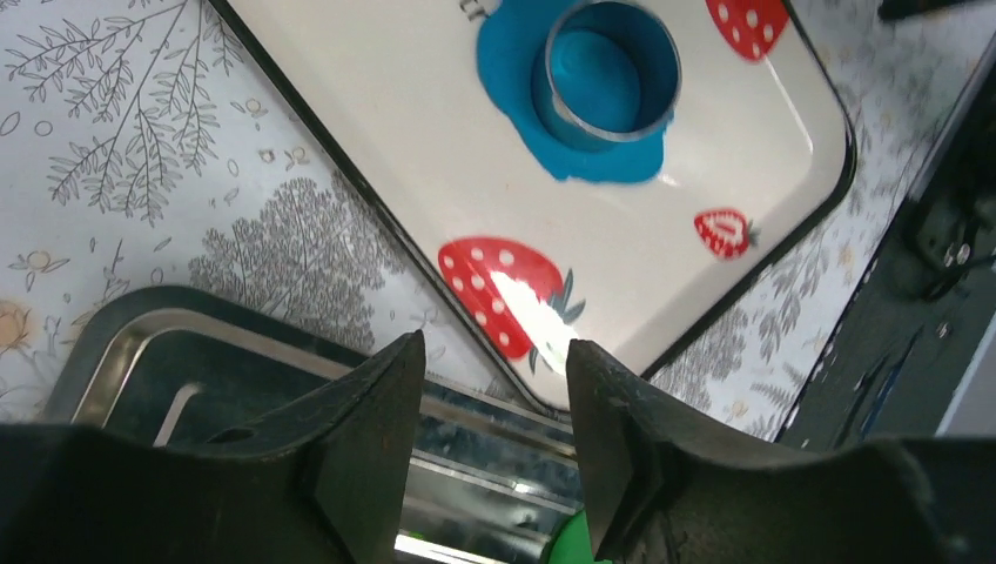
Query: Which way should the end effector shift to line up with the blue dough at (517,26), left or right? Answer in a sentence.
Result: To line up with the blue dough at (517,26), the gripper must shift right.
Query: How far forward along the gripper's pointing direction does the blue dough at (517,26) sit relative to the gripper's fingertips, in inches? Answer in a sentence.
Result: Counting only the direction the gripper points, the blue dough at (517,26) is ahead of the jaw tips by 7.4 inches.
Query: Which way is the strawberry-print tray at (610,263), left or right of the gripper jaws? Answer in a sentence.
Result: From the hand's current position, the strawberry-print tray at (610,263) is to the right.
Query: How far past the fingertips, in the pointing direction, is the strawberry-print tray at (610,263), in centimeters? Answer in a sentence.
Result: The approach depth from the fingertips to the strawberry-print tray at (610,263) is about 11.1 centimeters.
